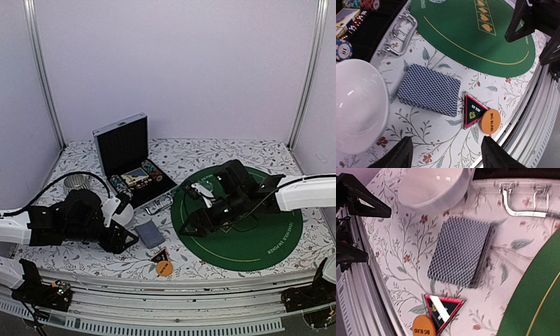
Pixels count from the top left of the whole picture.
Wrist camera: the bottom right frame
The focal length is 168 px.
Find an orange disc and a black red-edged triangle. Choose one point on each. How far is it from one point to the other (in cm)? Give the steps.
Orange disc: pixel (423, 331), depth ≈ 22.7 cm
Black red-edged triangle: pixel (442, 309), depth ≈ 22.6 cm
Gap across the image ≈ 4.2 cm
Depth gap = 22.7 − 22.6 = 0.1 cm
Total distance = √(gap across the image² + depth gap²) = √(4.2² + 0.1²) = 4.2 cm
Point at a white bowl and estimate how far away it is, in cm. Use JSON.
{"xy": [433, 181], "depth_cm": 27.2}
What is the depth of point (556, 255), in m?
0.17
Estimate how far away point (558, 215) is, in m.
0.17
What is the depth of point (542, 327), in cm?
15.7
